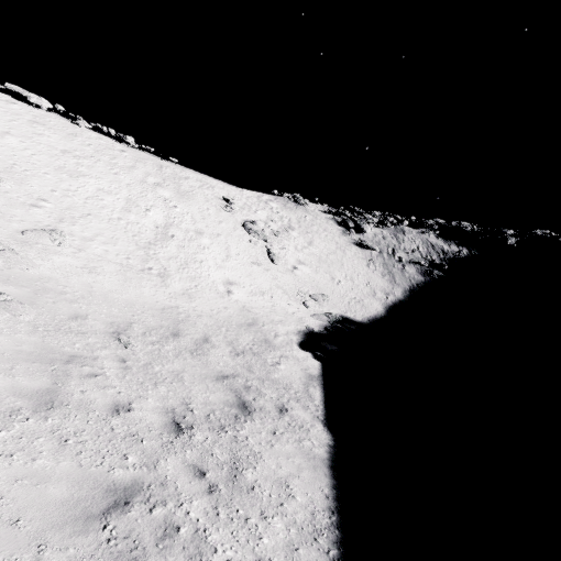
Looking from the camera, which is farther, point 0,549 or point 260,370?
point 260,370

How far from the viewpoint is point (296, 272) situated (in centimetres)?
2632

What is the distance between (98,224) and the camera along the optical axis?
17546 millimetres

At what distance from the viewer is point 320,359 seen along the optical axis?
1498 cm

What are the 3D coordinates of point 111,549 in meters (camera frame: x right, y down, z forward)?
(-1.73, 2.77, 3.52)

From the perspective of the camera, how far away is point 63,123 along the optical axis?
1005 inches

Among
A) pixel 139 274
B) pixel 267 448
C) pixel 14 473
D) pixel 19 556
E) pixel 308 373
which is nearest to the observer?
pixel 19 556

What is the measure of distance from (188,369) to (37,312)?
13.1ft

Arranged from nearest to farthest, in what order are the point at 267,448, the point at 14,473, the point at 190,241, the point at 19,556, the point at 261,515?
1. the point at 19,556
2. the point at 14,473
3. the point at 261,515
4. the point at 267,448
5. the point at 190,241

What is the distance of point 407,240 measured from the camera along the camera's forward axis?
125ft

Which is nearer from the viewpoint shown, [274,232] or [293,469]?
[293,469]

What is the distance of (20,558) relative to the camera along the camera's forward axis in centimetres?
310

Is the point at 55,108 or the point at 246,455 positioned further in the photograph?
the point at 55,108

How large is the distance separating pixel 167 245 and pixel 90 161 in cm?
880

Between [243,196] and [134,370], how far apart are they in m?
28.5

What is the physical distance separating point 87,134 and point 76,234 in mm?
15145

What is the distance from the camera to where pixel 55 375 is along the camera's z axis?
6.67m

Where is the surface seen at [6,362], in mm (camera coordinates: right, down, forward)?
(-5033, 1515, 6426)

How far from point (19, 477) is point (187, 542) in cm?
211

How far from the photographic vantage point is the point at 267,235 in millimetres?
28917

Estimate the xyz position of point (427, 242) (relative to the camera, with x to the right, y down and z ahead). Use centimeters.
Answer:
(1601, -406, 3844)

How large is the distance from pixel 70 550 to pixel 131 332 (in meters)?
7.47

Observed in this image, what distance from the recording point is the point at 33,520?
3535 mm
